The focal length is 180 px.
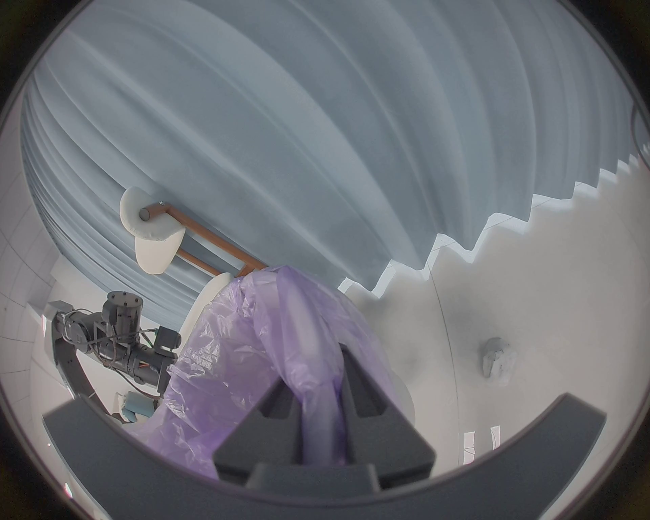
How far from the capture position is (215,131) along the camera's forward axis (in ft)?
0.84

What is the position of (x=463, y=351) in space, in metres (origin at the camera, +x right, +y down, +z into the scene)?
(0.357, 0.234, 0.340)

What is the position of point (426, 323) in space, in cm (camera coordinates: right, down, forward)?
(29.4, 18.3, 44.6)

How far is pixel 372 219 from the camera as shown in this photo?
447 mm

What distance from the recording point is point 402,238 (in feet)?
1.46

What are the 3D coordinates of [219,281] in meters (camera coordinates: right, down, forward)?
(-0.333, 0.070, 0.505)

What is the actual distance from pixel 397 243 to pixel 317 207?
0.831 ft

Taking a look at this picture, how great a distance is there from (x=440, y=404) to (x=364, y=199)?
0.54 metres

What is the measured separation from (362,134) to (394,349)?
0.55 metres

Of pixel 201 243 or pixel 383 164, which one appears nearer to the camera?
pixel 383 164

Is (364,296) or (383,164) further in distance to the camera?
(364,296)

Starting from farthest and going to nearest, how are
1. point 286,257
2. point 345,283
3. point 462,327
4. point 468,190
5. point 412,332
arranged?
point 345,283
point 286,257
point 412,332
point 462,327
point 468,190

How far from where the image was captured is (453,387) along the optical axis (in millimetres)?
305

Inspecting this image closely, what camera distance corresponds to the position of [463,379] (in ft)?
0.98

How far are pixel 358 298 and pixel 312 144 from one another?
53.9 cm

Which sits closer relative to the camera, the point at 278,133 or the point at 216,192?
the point at 278,133

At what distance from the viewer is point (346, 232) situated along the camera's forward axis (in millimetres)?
469

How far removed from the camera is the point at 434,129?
238mm

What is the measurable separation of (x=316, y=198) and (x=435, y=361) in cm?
51.4

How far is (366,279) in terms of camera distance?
1.846ft

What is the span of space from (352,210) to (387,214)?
10.0cm

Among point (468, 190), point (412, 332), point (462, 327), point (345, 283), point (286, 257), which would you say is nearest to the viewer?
point (468, 190)

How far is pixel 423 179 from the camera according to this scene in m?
0.36
